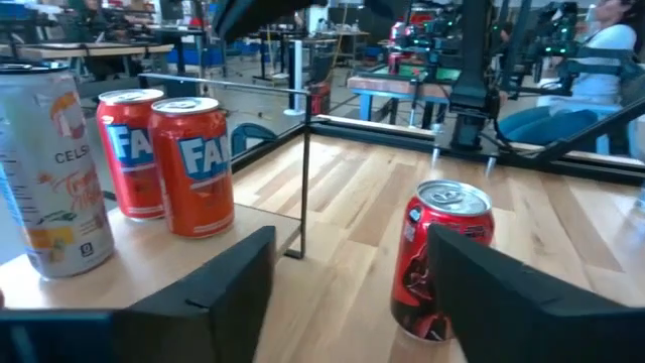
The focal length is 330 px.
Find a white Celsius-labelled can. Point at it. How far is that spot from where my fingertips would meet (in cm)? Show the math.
Where the fingertips would meet: pixel (355, 241), depth ≈ 11.0 cm
White Celsius-labelled can: pixel (50, 172), depth ≈ 22.1 cm
Ahead = object depth - fingertip depth = 22.1 - 11.0 = 11.1 cm
Right of the fingertips ≈ -19.8 cm
Down from the fingertips ≈ -2.7 cm
Total distance = sqrt(ahead^2 + right^2 + down^2) = sqrt(11.1^2 + (-19.8)^2 + (-2.7)^2) = 22.9 cm
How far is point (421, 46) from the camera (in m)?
1.74
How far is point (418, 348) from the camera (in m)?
0.27
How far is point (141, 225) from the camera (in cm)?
32.6
